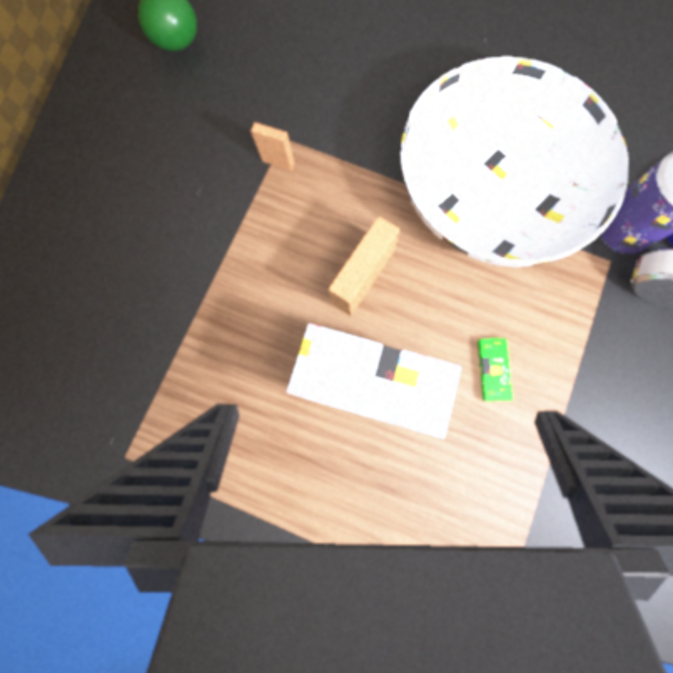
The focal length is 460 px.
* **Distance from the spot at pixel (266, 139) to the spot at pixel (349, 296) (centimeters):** 20.6
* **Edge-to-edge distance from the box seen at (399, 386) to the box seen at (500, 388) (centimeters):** 4.1
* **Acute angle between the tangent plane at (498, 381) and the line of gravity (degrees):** 90
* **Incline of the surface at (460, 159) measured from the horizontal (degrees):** 0
